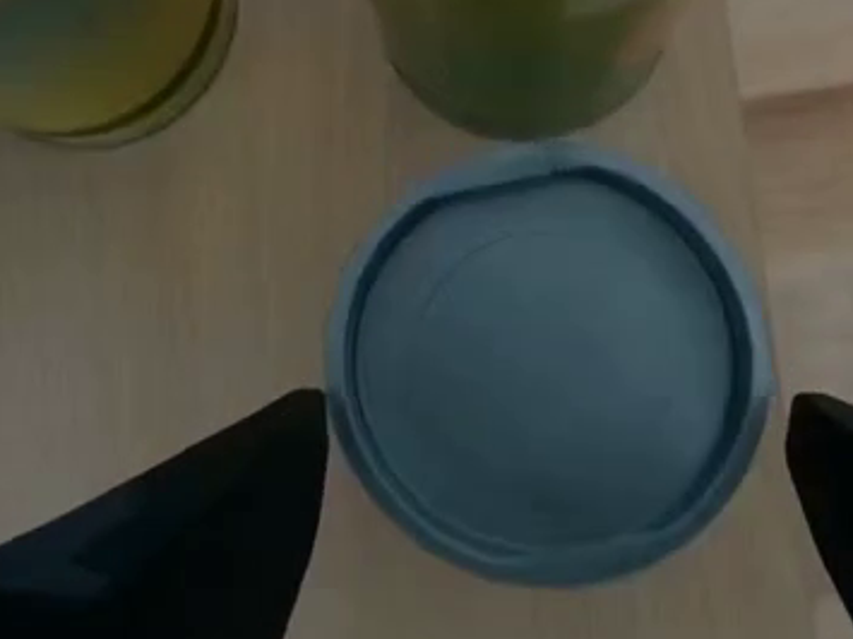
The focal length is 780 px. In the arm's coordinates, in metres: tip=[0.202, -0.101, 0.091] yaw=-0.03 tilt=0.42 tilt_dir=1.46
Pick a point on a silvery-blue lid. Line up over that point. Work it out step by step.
Silvery-blue lid: at (549, 368)
Spot straight below the gripper: (565, 430)
Offset right in the picture ≈ -0.002 m
Offset up in the picture ≈ 0.009 m
Picture right, in the arm's axes = (cos(yaw), sin(yaw)) = (cos(-0.03), sin(-0.03)) = (1.000, -0.030)
Picture up, in the arm's axes = (-sin(yaw), cos(yaw)) = (0.030, 1.000)
Move = offset right × picture right + offset up × picture up = -0.002 × (1.000, -0.030) + 0.009 × (0.030, 1.000) = (-0.002, 0.009) m
New position = tip + move = (0.202, -0.101) + (-0.002, 0.009) = (0.200, -0.092) m
Distance to move = √((-0.002)² + 0.009²) = 0.009 m
Lined up before moving (within 0.02 m)? 0.009 < 0.02, so yes
